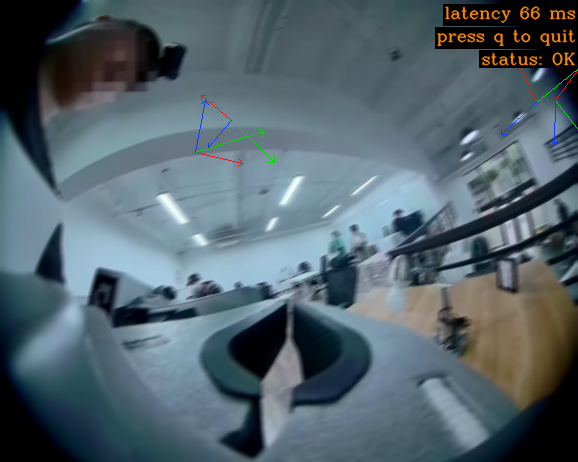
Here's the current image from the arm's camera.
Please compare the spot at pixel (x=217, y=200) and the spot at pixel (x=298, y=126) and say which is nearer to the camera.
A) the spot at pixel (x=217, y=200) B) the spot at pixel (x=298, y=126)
B
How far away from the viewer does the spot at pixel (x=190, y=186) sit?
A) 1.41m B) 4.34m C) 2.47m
C
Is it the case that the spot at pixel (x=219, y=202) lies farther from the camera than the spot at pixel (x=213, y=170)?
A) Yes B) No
A
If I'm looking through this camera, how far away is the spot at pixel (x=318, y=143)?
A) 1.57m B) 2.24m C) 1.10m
C
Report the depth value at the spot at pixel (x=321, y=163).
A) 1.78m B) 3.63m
B
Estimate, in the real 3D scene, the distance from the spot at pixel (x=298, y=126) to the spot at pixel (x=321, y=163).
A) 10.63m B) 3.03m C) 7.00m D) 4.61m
B
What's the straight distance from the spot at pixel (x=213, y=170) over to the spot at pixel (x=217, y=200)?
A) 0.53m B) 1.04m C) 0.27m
B
